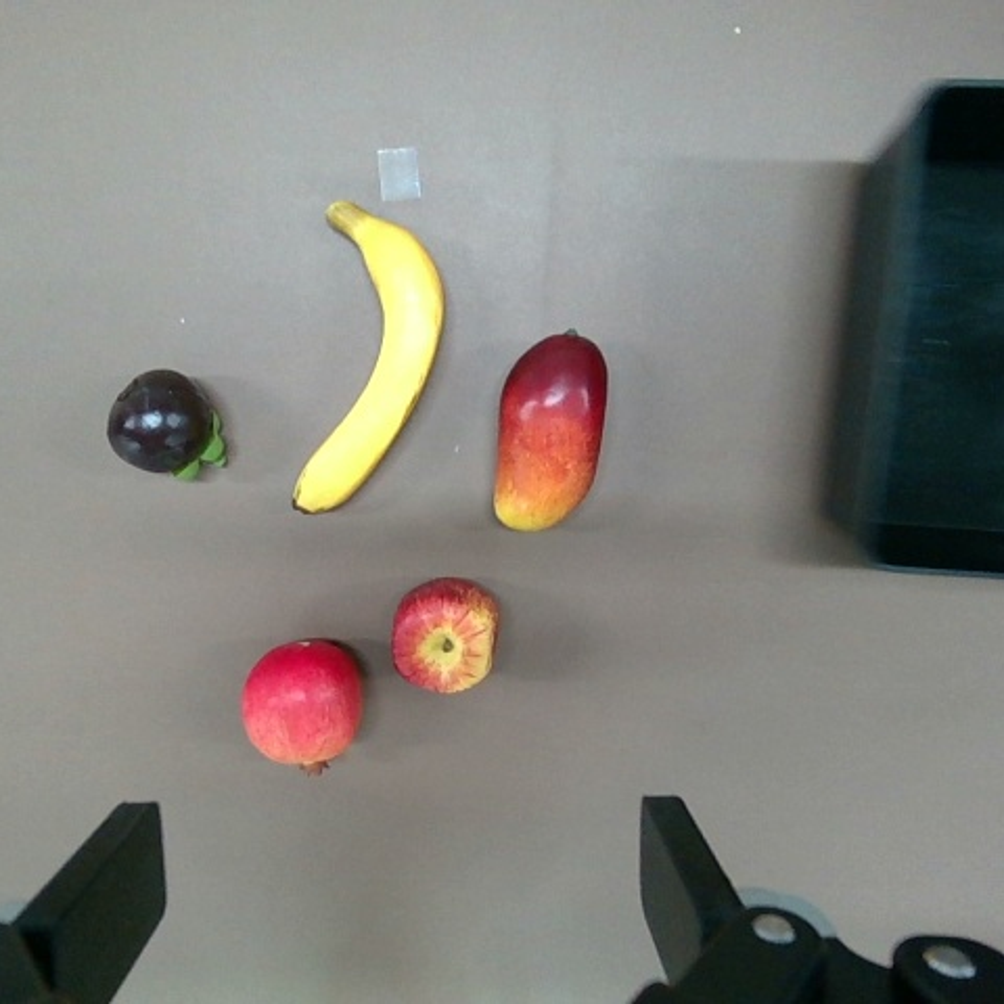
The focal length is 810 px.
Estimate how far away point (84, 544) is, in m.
0.54
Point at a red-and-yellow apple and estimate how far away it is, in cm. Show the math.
Pixel: (444, 626)
Edges: (433, 691), (454, 578)
Size in pixels = sqrt((454 - 433)**2 + (691 - 578)**2) = 115 px
Real size ~ 7.0 cm
Distance = focal length * real size / size in pixels = 810 * 7.0 / 115 = 49.3 cm
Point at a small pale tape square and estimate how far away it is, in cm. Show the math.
Pixel: (398, 166)
Edges: (397, 150), (401, 200)
Size in pixels = sqrt((401 - 397)**2 + (200 - 150)**2) = 50 px
Real size ~ 2.9 cm
Distance = focal length * real size / size in pixels = 810 * 2.9 / 50 = 47.0 cm
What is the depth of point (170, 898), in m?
0.60
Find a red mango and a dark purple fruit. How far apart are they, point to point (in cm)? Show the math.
Red mango: pixel (551, 406), depth ~ 46.1 cm
Dark purple fruit: pixel (166, 427), depth ~ 47.2 cm
Difference in the image plane ~ 22.3 cm
Depth difference = 47.2 - 46.1 = 1.1 cm
Total distance = sqrt(difference in the image plane**2 + depth difference**2) = sqrt(22.3**2 + 1.1**2) = 22.3 cm
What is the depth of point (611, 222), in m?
0.49
